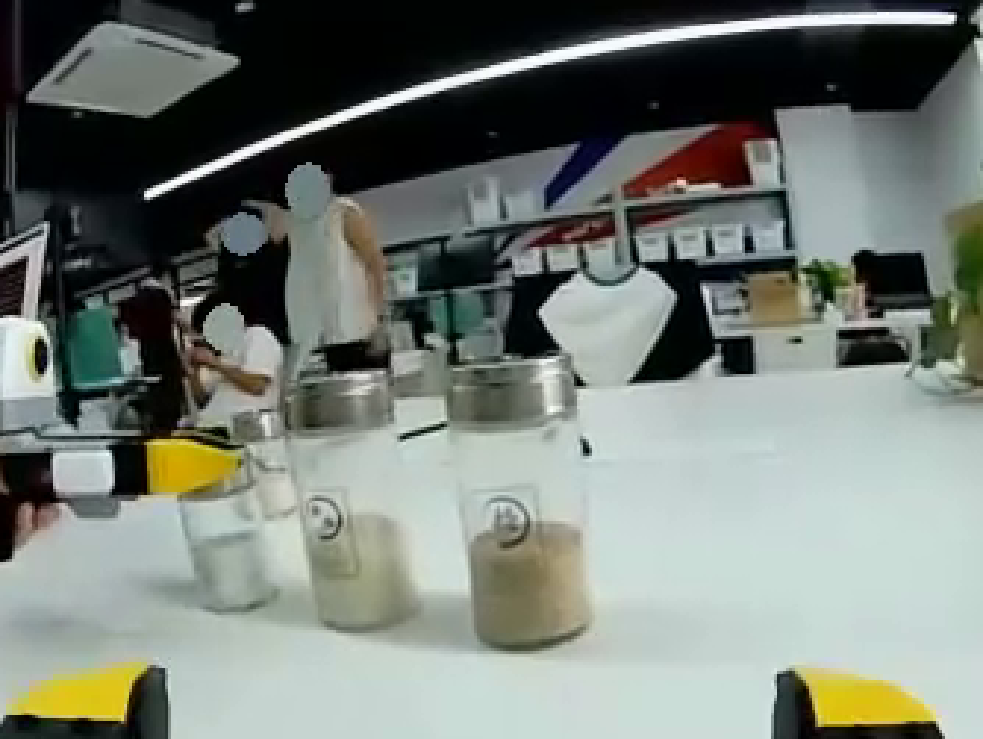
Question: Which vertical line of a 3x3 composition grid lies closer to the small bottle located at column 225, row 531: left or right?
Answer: left

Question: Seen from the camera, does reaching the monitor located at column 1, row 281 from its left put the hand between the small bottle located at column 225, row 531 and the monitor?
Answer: no

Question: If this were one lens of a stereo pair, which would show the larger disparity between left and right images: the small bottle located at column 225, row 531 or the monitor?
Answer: the small bottle

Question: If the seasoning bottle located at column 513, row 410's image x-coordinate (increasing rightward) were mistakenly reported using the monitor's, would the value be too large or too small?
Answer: too small

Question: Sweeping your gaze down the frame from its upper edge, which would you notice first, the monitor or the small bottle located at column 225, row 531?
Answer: the monitor

